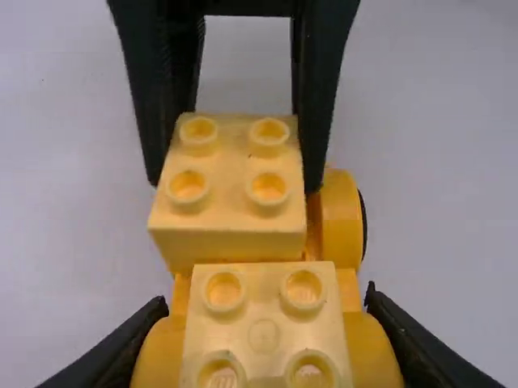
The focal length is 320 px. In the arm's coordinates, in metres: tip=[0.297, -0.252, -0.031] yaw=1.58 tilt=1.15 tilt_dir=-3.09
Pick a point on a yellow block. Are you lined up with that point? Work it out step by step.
Yellow block: pixel (229, 204)
Spot straight below the gripper: (267, 311)
Gap right in the picture: about -0.005 m
Gap up in the picture: about 0.008 m
Picture right, in the arm's axes = (cos(yaw), sin(yaw)) = (cos(1.58), sin(1.58)) = (-0.009, 1.000)
Picture up, in the arm's axes = (-sin(yaw), cos(yaw)) = (-1.000, -0.009)
Move = gap right * picture right + gap up * picture up = -0.005 * (-0.009, 1.000) + 0.008 * (-1.000, -0.009) = (-0.008, -0.005) m
New position = tip + move = (0.297, -0.252) + (-0.008, -0.005) = (0.289, -0.257) m
Length of the move = sqrt((-0.008)^2 + (-0.005)^2) = 0.009 m
Lined up (within 0.02 m)? 0.009 < 0.02, so yes
